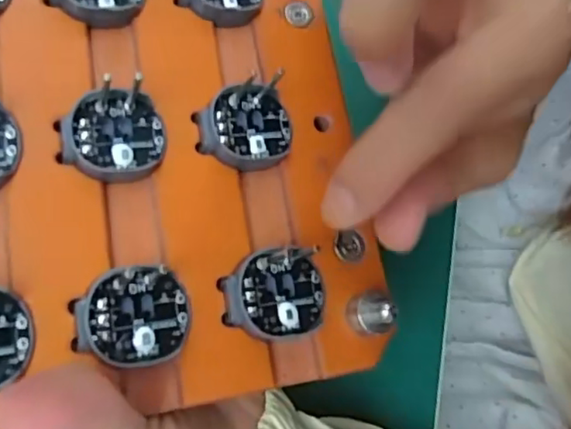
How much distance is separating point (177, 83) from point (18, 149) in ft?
0.17

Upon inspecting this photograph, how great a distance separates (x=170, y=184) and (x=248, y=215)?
0.03 meters

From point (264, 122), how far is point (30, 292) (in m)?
0.08

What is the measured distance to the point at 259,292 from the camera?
16.9 cm

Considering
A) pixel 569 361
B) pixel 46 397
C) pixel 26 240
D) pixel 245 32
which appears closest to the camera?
pixel 46 397

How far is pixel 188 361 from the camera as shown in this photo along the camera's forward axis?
0.524ft

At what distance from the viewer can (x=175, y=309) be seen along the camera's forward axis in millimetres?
160

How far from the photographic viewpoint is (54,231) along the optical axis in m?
0.15

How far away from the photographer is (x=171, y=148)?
0.17m

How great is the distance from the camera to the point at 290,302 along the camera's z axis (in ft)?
0.56

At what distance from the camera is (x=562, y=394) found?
38.0cm

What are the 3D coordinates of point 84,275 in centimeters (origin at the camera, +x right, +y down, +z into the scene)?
(-5.3, 1.6, 15.5)

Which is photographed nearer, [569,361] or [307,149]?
[307,149]

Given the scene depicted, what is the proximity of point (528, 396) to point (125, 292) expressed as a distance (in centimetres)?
33.6

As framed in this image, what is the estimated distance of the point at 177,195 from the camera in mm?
170

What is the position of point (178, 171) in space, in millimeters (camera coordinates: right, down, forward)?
(-32, -13, 172)

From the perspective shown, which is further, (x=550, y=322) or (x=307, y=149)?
(x=550, y=322)

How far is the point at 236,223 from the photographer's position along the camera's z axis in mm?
175

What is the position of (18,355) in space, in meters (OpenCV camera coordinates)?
(-0.066, 0.034, 0.144)

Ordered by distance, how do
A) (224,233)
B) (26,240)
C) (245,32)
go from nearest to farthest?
(26,240) < (224,233) < (245,32)

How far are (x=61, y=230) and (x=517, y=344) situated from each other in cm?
38.2

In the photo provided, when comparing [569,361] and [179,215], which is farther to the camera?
[569,361]
